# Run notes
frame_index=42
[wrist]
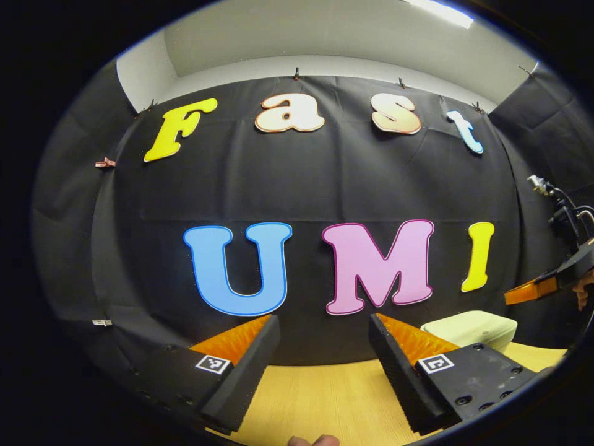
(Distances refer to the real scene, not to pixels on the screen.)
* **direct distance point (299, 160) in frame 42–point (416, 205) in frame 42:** 38.3 centimetres
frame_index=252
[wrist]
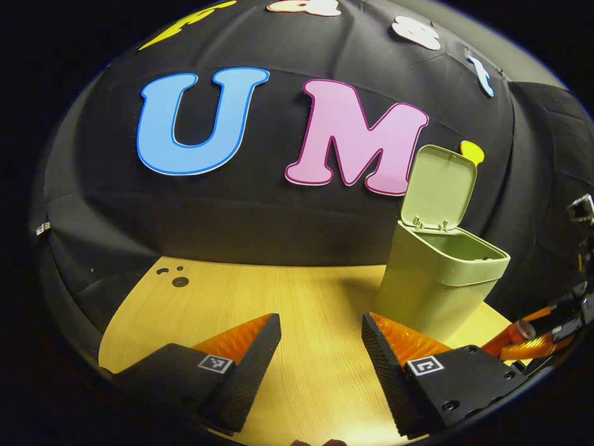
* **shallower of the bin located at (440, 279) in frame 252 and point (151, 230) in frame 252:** the bin located at (440, 279) in frame 252
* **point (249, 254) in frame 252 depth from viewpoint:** 57.2 centimetres
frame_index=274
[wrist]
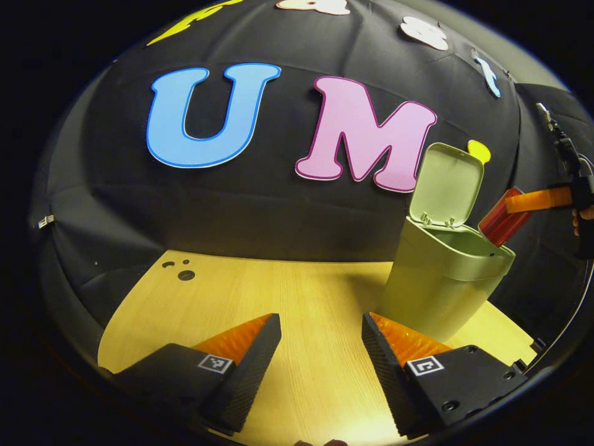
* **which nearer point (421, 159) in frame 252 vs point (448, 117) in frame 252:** point (421, 159) in frame 252
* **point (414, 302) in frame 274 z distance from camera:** 27.6 centimetres
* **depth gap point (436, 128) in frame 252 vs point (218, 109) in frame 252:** 5.2 centimetres
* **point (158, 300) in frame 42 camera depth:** 53.5 centimetres
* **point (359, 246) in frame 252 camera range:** 58.3 centimetres
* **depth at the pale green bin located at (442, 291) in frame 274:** 21.8 centimetres
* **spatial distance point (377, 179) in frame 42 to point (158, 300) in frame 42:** 87.1 centimetres
